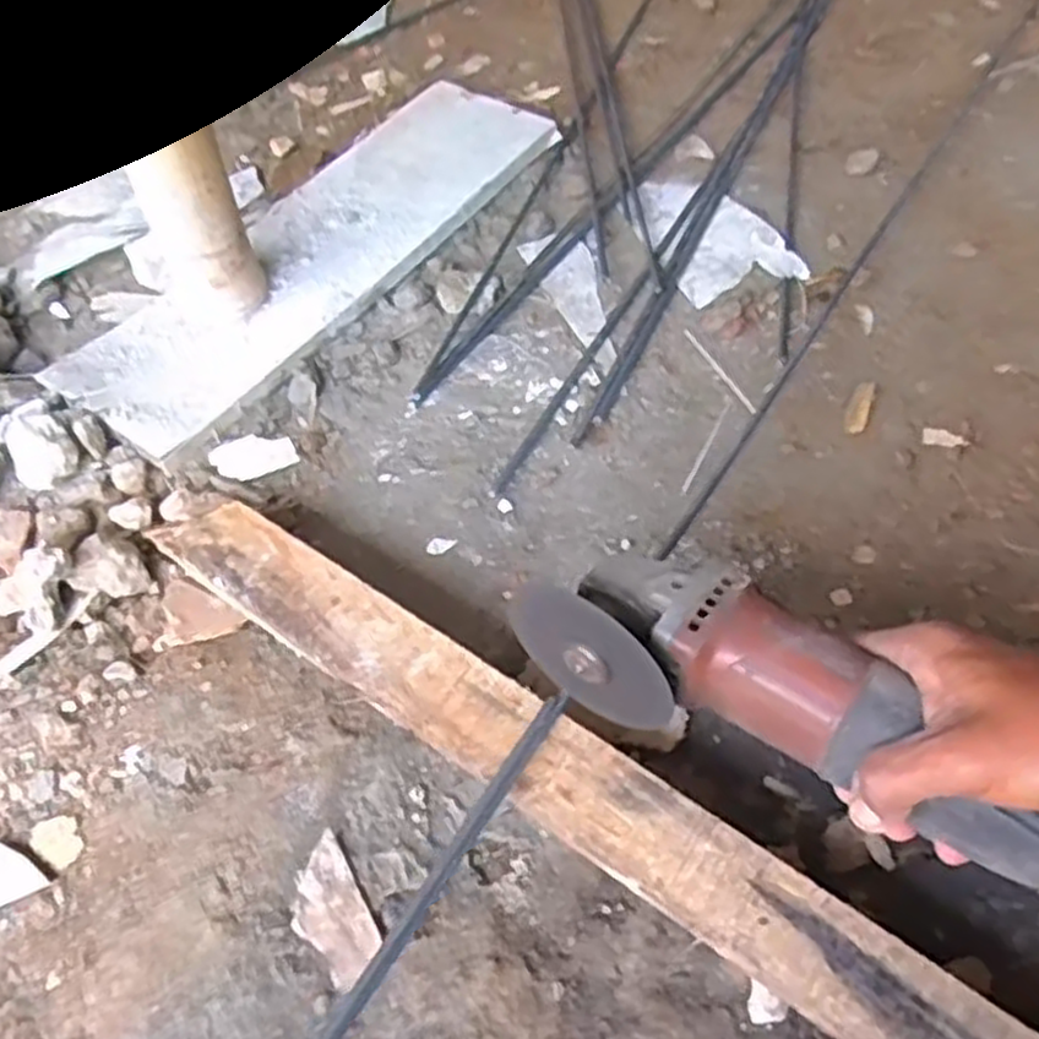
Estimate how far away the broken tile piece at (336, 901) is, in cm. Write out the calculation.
Endpoints: (326, 829), (343, 993)
Physical size ≈ 9.3 cm
Size in the image = √((343 − 326)² + (993 − 829)²) = 165 px
Focal length ≈ 890 px
Depth = focal length × physical size ÷ size in the image = 890 × 9.3 ÷ 165 = 50.2 cm
